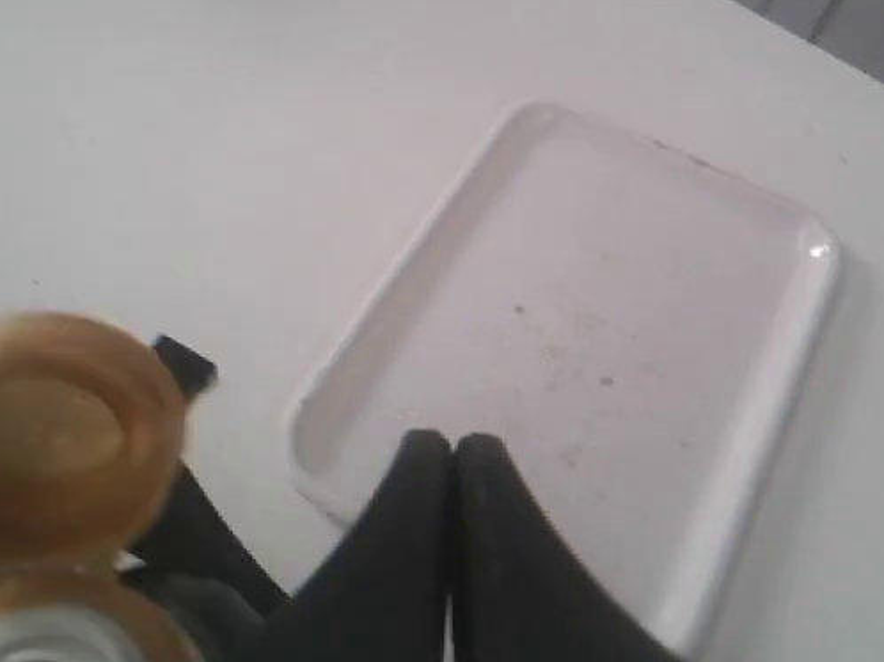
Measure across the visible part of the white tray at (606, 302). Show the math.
Physical span ~ 19.6 cm
Edges: (382, 285), (774, 438)
Span in pixels = sqrt((774 - 382)**2 + (438 - 285)**2) = 421 px
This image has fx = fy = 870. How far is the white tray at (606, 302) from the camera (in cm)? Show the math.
Distance = focal length * physical span / span in pixels = 870 * 19.6 / 421 = 40.5 cm
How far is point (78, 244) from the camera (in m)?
0.43
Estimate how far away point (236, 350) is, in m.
0.41
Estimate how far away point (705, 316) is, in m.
0.44
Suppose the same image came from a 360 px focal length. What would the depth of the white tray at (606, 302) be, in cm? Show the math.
Distance = focal length * physical span / span in pixels = 360 * 19.6 / 421 = 16.8 cm
